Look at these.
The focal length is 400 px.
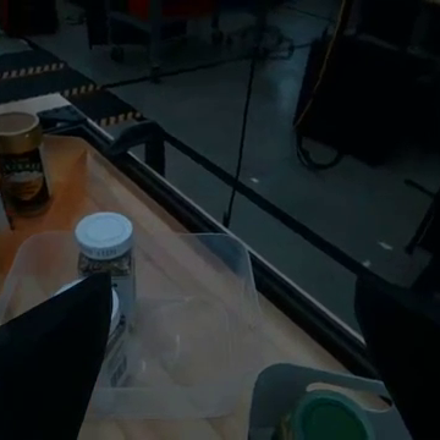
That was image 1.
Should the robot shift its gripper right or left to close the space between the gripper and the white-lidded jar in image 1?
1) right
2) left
2) left
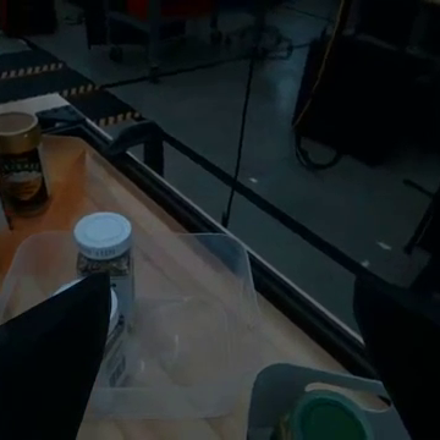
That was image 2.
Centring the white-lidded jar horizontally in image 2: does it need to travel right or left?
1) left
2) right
2) right
